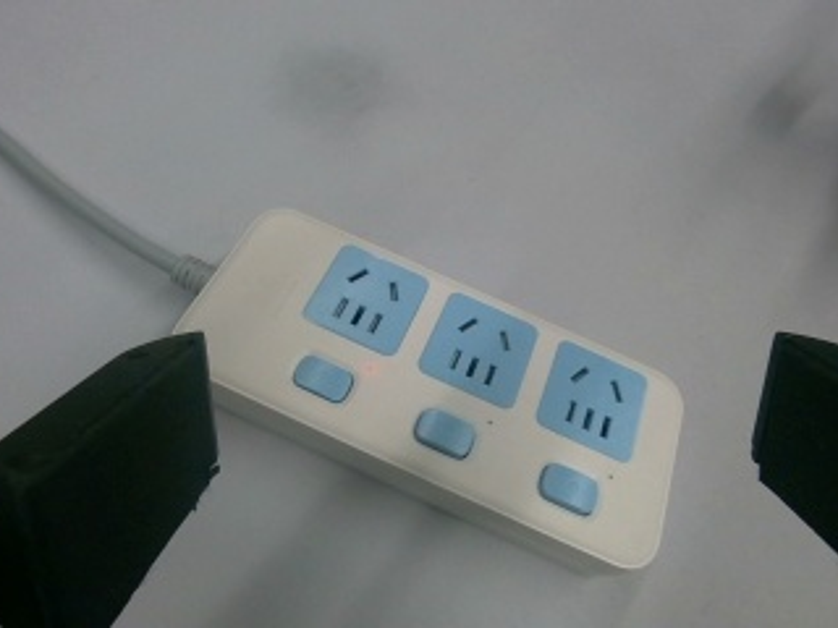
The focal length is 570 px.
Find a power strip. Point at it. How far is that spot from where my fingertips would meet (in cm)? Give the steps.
Where the fingertips would meet: at (480, 352), depth ≈ 11.4 cm
Power strip: at (511, 422), depth ≈ 18.3 cm
Forward = object depth - fingertip depth = 18.3 - 11.4 = 6.9 cm
Right of the fingertips ≈ 1.6 cm
Down from the fingertips ≈ 2.7 cm
Straight-line distance = √(forward² + right² + down²) = √(6.9² + 1.6² + 2.7²) = 7.6 cm
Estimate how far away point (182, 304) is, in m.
0.214
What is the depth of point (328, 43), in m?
0.296
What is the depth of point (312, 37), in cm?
29.6
